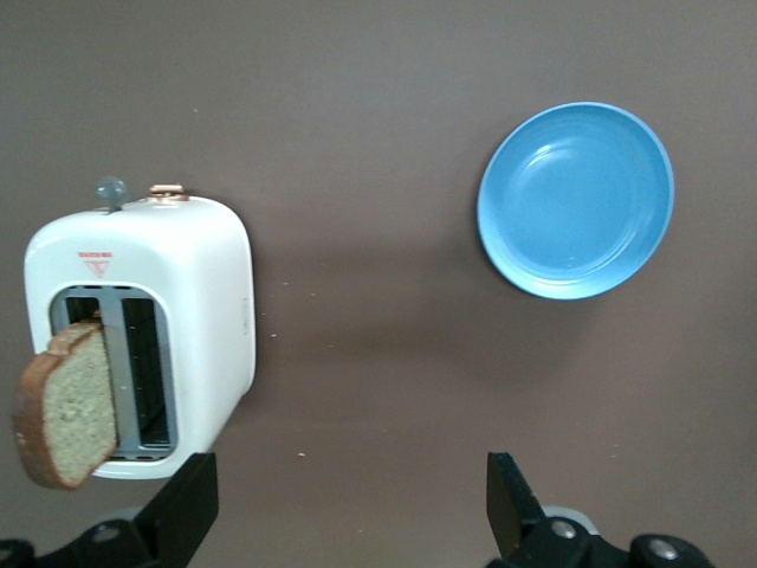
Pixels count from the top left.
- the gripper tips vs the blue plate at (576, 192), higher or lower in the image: lower
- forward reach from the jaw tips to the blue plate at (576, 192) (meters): 0.328
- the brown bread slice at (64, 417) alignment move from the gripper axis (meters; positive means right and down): [-0.206, 0.038]
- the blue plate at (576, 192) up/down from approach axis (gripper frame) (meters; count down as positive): -0.135
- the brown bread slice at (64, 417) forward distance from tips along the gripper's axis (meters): 0.141
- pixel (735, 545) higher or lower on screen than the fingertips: lower
